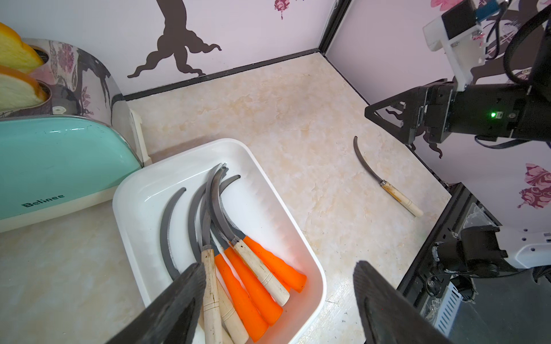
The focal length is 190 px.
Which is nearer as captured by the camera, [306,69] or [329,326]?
[329,326]

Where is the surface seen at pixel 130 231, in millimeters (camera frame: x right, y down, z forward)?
(-228, 98, 299)

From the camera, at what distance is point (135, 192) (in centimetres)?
33.8

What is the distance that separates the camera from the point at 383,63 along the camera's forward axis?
711 millimetres

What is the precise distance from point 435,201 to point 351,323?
451 mm

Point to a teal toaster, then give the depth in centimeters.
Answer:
(59,161), 25.0 centimeters

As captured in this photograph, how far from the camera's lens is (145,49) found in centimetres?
45.4

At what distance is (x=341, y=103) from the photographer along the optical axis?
698 mm

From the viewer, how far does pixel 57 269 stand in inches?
11.81

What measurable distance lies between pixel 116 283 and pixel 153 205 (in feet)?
0.403

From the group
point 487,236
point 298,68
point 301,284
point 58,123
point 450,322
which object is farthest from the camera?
point 298,68

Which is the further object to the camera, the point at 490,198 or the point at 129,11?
the point at 490,198

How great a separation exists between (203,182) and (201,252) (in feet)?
0.458

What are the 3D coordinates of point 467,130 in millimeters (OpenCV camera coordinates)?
(237, -39, 240)

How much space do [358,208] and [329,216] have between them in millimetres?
94

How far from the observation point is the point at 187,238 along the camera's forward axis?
1.198ft

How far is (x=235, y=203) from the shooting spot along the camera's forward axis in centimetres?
42.4

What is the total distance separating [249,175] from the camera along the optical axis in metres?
0.439
